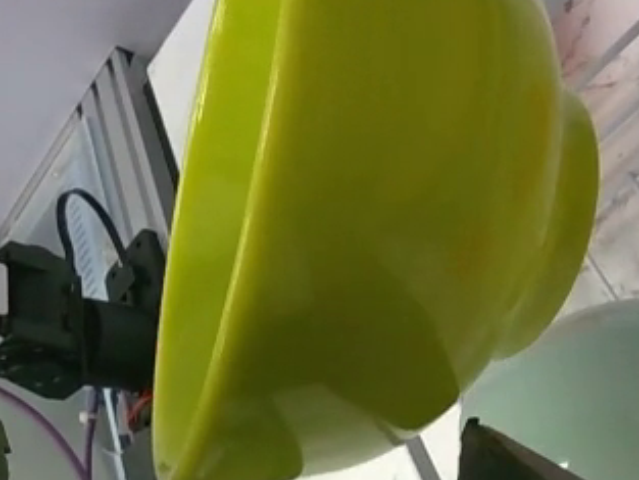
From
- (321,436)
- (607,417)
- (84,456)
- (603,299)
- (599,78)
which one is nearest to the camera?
(321,436)

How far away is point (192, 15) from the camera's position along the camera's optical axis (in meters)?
0.666

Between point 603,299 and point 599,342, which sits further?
point 603,299

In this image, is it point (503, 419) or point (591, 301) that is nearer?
point (503, 419)

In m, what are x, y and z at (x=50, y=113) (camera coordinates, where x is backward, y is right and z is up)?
(-0.786, -0.267, 0.125)

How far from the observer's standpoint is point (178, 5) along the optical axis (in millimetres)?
745

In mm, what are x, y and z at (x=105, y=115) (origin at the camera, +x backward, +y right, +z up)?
(-739, -198, 114)

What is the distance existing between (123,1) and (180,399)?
62.5cm

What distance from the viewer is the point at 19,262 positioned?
0.491 meters

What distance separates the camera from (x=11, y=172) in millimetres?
823

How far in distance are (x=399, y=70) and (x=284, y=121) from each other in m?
0.016

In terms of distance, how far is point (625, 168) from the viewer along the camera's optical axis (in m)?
0.361

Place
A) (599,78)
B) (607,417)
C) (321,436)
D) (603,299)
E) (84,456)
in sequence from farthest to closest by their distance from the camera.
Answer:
(84,456), (599,78), (603,299), (607,417), (321,436)

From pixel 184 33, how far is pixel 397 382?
1.986 feet

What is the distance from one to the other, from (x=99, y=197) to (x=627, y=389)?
1.899ft

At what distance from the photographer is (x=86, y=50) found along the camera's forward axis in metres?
0.748

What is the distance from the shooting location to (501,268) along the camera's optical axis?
11.0cm

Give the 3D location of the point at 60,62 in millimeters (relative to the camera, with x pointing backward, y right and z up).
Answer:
(-747, -242, 165)

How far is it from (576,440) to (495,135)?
139mm

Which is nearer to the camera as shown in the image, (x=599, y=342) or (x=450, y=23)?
(x=450, y=23)

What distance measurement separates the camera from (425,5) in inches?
4.08

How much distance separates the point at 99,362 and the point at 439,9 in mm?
468

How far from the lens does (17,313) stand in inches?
18.59
